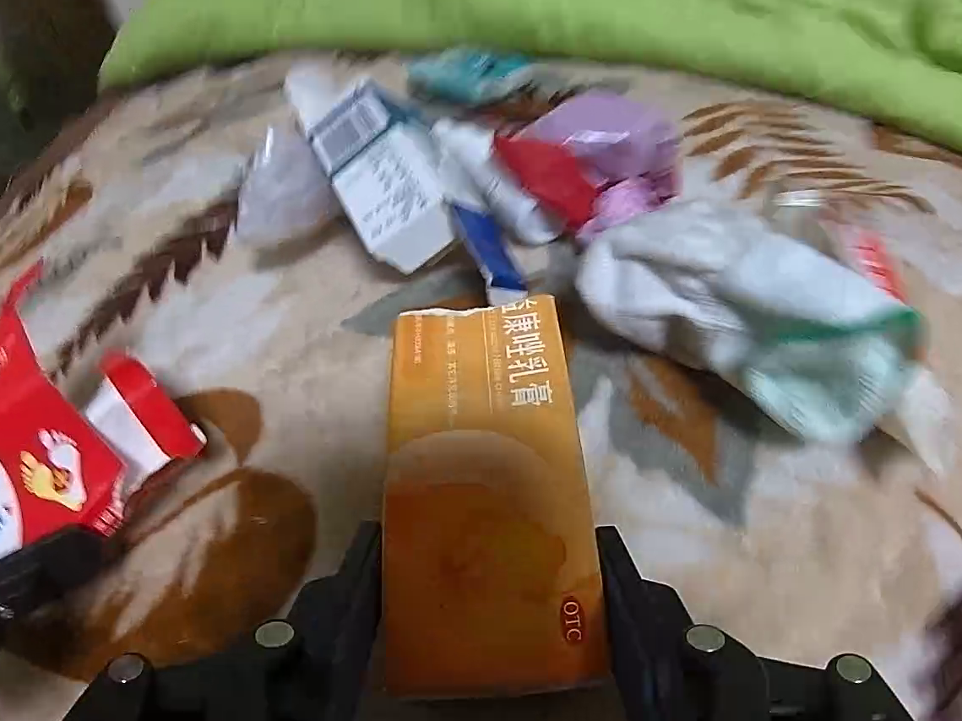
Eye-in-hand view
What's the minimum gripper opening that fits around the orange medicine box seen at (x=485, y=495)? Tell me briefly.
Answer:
Just about 4.2 cm.
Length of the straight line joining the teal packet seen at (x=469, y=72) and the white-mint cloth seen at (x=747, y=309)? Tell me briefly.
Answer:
They're about 25.9 cm apart.
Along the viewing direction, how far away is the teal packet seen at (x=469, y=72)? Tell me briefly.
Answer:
Estimated at 28.6 cm.
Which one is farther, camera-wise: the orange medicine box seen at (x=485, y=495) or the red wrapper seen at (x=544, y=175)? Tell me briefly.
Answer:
The red wrapper sits farther back.
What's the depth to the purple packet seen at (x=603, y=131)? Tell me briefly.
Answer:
It's about 17.2 cm away.
